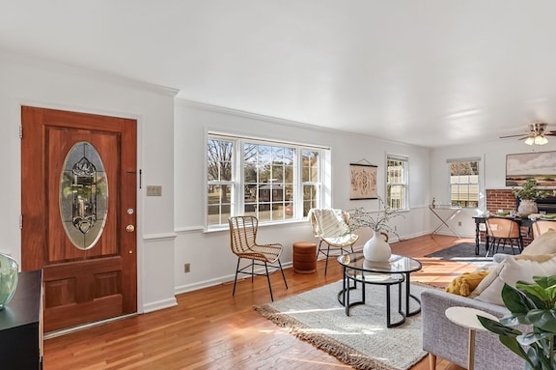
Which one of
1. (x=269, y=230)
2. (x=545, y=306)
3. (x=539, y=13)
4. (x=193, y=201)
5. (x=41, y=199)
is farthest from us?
(x=269, y=230)

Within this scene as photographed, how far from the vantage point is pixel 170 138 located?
3.25m

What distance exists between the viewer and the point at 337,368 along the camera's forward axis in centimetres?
213

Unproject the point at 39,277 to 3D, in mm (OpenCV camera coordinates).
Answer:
(-1328, 515, 1624)

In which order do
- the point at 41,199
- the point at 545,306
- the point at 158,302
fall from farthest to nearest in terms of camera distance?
1. the point at 158,302
2. the point at 41,199
3. the point at 545,306

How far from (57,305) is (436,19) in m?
3.66

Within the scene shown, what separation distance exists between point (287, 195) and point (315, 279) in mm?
1420

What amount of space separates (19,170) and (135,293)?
4.96ft

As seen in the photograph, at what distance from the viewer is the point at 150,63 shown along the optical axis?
8.22ft

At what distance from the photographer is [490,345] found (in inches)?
71.3

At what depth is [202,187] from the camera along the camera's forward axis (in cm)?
383

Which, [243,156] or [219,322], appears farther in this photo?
[243,156]

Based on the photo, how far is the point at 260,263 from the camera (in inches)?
170

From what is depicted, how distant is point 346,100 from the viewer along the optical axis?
12.0ft

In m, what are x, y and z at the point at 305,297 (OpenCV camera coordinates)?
(0.32, 1.31, 3.48)

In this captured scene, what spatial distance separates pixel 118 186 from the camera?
9.60ft

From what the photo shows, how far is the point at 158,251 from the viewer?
3.15 meters

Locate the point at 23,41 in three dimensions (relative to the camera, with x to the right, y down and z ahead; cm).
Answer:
(-183, -103, 212)

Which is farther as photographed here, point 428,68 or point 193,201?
point 193,201

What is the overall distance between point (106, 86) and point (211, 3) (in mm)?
1694

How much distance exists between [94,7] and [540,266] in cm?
306

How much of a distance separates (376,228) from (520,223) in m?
3.89

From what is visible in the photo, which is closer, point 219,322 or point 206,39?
point 206,39
